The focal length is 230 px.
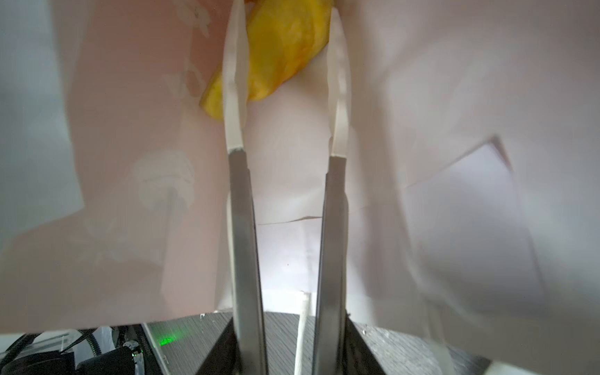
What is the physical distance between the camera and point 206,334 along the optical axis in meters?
0.241

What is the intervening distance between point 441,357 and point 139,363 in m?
0.364

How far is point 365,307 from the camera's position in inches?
5.93

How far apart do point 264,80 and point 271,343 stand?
189 mm

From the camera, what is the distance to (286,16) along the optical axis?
129 millimetres

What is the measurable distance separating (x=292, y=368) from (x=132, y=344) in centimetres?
26.5

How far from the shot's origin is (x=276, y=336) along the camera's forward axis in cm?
18.8

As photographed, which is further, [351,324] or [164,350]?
[164,350]

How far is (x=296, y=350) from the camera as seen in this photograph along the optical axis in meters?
0.177

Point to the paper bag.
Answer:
(478,91)

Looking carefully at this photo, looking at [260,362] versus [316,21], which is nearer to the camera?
[260,362]

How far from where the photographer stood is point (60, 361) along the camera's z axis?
0.236m

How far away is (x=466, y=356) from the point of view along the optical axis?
12.0 centimetres

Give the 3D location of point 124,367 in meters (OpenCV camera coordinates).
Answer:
(-0.224, 0.215, 0.282)

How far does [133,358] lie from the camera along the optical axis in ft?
0.972

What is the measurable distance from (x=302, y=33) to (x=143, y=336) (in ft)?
1.280

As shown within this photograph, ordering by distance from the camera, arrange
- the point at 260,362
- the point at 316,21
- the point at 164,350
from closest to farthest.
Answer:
the point at 260,362 < the point at 316,21 < the point at 164,350

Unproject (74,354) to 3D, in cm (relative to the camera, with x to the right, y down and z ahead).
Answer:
(-25.4, 17.6, 24.6)
